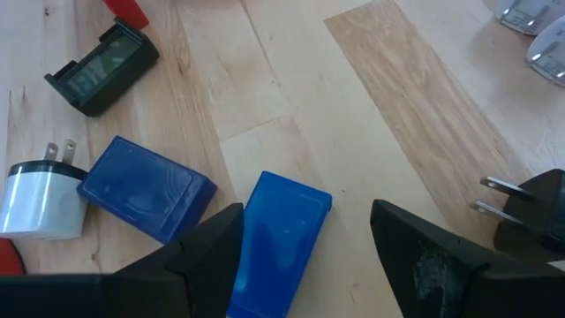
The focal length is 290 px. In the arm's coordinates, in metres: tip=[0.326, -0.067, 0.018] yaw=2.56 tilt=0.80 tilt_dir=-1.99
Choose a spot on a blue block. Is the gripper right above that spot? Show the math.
Blue block: at (275, 243)
Where the gripper would land: (313, 218)
Error right in the picture ≈ -0.015 m
Error up in the picture ≈ -0.010 m
Picture right, in the arm's axes = (cos(yaw), sin(yaw)) = (cos(2.56), sin(2.56)) = (-0.836, 0.549)
Picture up, in the arm's axes = (-sin(yaw), cos(yaw)) = (-0.549, -0.836)
Move = error right × picture right + error up × picture up = -0.015 × (-0.836, 0.549) + (-0.010) × (-0.549, -0.836) = (0.018, 0.000) m
New position = tip + move = (0.326, -0.067) + (0.018, 0.000) = (0.344, -0.067) m
Length of the move = √(0.018² + 0.000²) = 0.018 m
Lined up (within 0.02 m)? 0.018 < 0.02, so yes
